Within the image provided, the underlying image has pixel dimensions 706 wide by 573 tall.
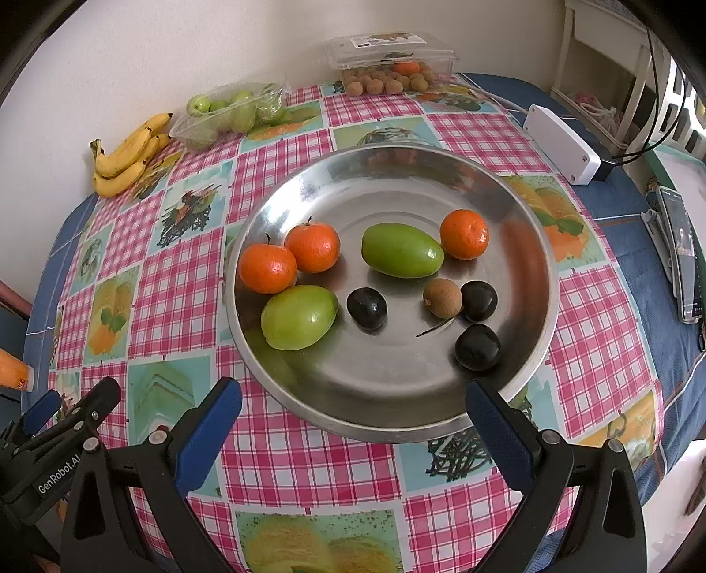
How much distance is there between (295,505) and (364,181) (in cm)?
26.7

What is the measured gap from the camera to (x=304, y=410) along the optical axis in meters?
0.137

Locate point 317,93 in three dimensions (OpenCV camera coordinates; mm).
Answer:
(-56, -350, 350)

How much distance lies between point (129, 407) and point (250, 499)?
0.507 feet

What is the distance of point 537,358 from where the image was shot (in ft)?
0.420

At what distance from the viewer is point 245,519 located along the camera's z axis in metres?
0.137

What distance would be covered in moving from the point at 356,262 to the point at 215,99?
1.369 feet

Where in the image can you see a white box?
(563, 146)

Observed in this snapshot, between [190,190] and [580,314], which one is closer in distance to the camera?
[580,314]

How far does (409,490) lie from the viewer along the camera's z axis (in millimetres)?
137

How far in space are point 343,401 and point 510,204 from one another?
19.2cm

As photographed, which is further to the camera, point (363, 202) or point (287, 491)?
point (363, 202)

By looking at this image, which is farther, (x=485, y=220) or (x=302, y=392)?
(x=485, y=220)

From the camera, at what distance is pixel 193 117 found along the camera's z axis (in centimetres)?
31.1

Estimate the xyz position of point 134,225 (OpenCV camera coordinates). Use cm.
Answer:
(-31.7, -11.3, 28.9)

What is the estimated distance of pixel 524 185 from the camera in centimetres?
21.8

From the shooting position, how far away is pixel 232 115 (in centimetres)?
28.0

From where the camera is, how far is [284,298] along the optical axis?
6.50 inches
